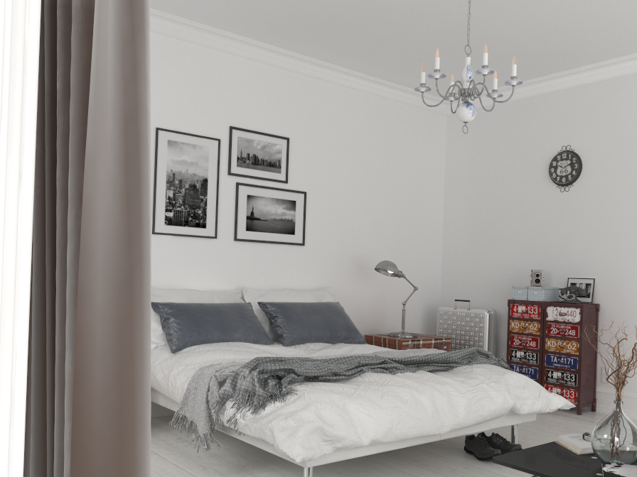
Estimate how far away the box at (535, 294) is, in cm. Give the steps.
Edge pixels: (512, 292), (558, 294)
Physical size ≈ 42.7 cm
Apparent size = sqrt((558 - 512)^2 + (294 - 292)^2) = 46 px
Focal length ≈ 630 px
Depth = focal length * physical size / apparent size = 630 * 42.7 / 46 = 584.8 cm
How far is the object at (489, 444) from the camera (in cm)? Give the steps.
Edge pixels: (468, 453), (516, 443)
Physical size ≈ 31.1 cm
Apparent size = sqrt((516 - 468)^2 + (453 - 443)^2) = 49 px
Depth = focal length * physical size / apparent size = 630 * 31.1 / 49 = 399.9 cm
